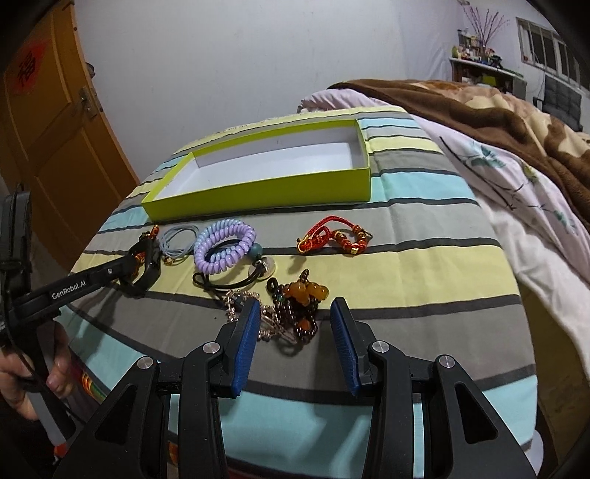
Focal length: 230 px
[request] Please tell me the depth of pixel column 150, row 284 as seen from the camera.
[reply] 183 millimetres
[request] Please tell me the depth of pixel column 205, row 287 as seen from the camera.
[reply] 166 millimetres
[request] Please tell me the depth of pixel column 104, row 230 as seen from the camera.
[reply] 321 millimetres
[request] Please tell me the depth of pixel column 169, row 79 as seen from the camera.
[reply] 885 millimetres
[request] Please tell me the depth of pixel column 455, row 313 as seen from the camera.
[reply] 107 millimetres
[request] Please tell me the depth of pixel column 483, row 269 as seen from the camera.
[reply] 118 millimetres
